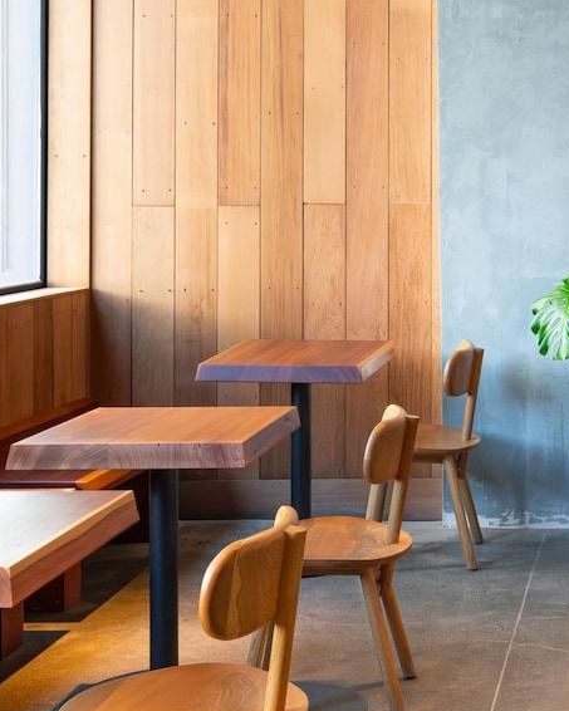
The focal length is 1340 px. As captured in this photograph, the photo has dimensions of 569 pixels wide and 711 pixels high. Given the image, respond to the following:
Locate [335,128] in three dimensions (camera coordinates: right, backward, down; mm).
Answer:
(214, -5577, -940)

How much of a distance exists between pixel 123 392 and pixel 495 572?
6.08 feet

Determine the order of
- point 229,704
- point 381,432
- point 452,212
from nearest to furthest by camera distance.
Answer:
point 229,704, point 381,432, point 452,212

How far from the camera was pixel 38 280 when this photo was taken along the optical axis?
560cm

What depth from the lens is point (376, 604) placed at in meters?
3.23

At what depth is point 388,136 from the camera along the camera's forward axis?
557cm

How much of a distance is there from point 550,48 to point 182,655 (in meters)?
2.90

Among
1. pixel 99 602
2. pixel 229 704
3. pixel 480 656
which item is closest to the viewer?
pixel 229 704

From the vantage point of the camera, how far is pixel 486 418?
5.49m

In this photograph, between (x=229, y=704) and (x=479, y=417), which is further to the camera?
(x=479, y=417)

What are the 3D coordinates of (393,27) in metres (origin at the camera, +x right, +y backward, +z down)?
(0.45, -5.55, -1.35)

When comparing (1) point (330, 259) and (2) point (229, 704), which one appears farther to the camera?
(1) point (330, 259)

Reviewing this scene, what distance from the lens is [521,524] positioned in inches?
215

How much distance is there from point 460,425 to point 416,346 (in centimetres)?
39

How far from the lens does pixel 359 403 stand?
5666 mm

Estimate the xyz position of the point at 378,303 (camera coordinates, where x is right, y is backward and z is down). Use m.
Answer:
(0.39, -5.61, -0.22)

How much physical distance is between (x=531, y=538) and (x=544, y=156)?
152cm

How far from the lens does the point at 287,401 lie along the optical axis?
5.80 metres

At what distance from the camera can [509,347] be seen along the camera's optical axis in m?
5.45

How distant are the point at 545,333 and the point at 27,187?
220cm

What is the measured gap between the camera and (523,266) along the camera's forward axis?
5.42 m

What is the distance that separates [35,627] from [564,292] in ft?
7.31

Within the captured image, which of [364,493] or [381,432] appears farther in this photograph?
[364,493]
